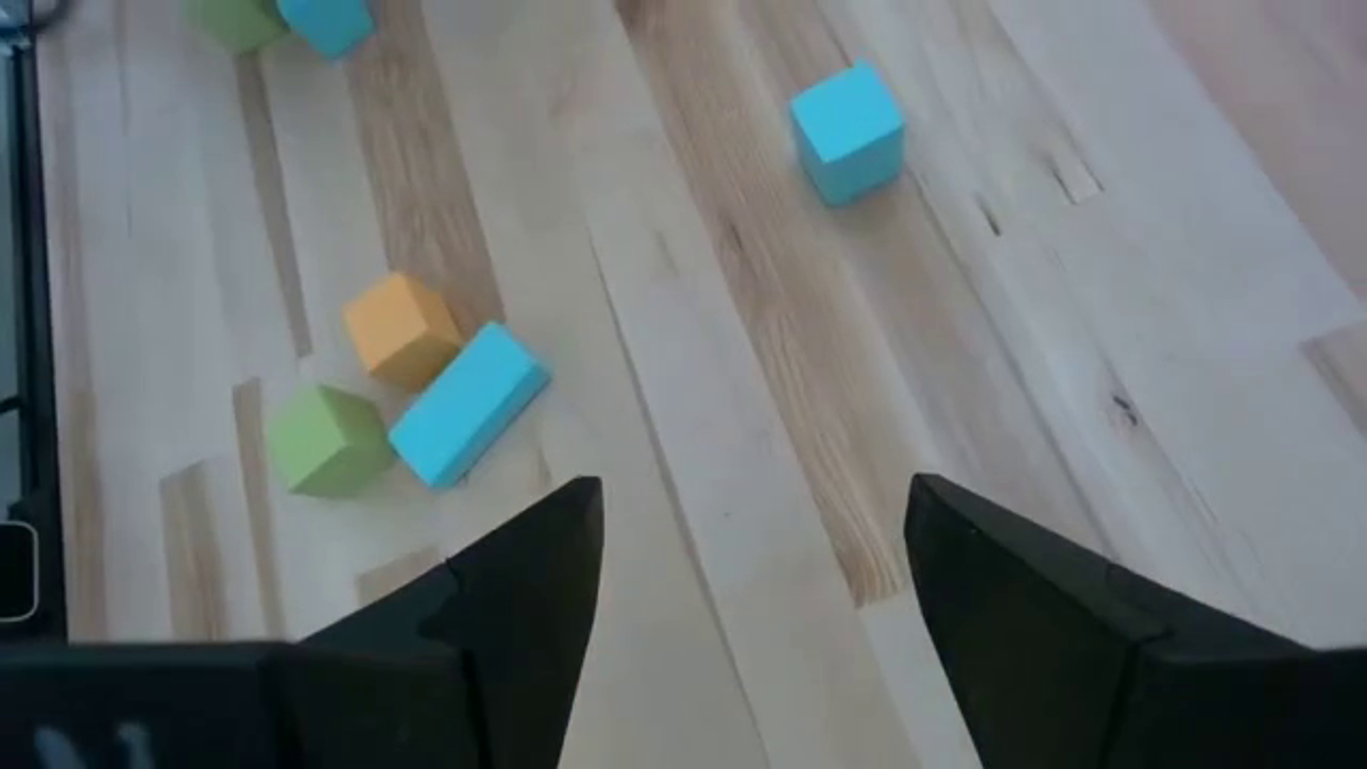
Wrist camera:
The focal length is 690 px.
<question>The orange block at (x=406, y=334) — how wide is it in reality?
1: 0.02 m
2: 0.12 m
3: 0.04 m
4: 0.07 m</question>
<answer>3</answer>
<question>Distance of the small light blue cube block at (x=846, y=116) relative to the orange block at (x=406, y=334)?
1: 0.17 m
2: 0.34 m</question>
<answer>1</answer>
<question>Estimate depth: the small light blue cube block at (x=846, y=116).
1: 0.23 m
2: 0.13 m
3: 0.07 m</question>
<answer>1</answer>
